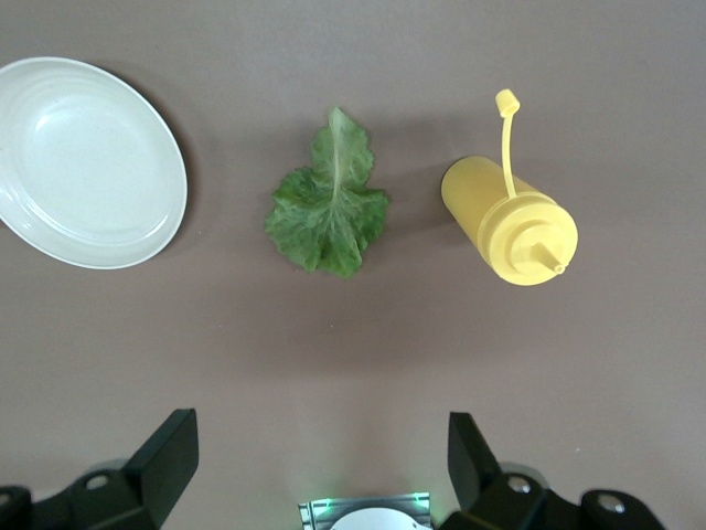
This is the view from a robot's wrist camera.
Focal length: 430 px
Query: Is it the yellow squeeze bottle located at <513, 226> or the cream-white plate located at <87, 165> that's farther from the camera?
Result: The cream-white plate is further.
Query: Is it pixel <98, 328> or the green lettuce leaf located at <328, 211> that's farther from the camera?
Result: Pixel <98, 328> is further.
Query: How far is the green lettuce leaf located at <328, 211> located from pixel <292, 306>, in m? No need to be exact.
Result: 0.13 m
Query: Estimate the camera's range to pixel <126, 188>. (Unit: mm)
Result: About 428 mm from the camera.
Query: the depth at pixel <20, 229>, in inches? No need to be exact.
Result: About 17 in.
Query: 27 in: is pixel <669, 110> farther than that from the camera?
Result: No.
